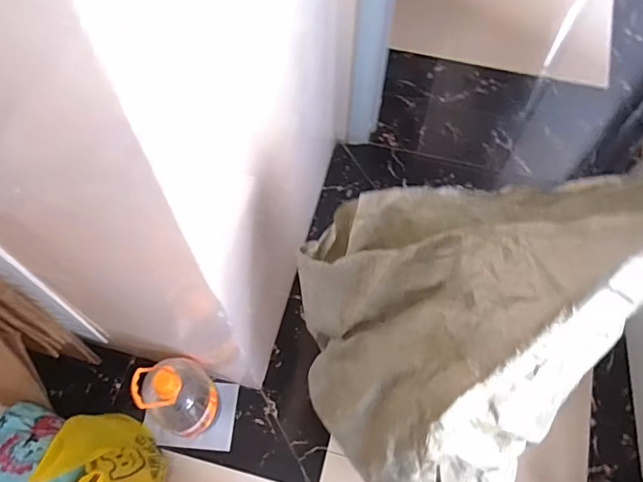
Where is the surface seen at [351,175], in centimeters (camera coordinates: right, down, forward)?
(10.0, -21.2, 172.8)

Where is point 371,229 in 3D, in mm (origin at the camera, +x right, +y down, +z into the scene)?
(65, -12, 674)

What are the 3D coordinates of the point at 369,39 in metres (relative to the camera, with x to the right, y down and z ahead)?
(0.129, -0.539, 1.434)

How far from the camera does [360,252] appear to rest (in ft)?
2.265

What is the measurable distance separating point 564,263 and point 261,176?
25.53 inches

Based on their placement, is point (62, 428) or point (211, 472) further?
point (211, 472)

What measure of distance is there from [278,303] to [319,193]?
41.4 cm

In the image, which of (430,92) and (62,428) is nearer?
(62,428)

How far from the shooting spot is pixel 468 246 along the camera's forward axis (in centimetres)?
57.1

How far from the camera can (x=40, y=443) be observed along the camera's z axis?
42.55 inches

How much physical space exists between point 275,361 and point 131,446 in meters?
0.427

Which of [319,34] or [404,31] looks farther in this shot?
[404,31]

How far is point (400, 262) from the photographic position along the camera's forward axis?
2.058ft

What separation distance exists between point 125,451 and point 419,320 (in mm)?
872

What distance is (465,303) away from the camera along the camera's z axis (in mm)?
576

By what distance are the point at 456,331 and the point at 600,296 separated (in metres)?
0.306

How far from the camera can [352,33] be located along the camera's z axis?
1396 millimetres

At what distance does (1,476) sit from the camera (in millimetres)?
1031

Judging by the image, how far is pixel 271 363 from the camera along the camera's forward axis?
1.387 metres

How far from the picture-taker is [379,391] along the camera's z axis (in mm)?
687

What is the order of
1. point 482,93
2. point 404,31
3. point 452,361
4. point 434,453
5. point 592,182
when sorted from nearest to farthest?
1. point 592,182
2. point 452,361
3. point 434,453
4. point 482,93
5. point 404,31

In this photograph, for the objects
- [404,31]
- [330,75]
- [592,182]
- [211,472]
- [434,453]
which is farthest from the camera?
[404,31]

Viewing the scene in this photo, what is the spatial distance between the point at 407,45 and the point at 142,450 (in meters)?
2.192
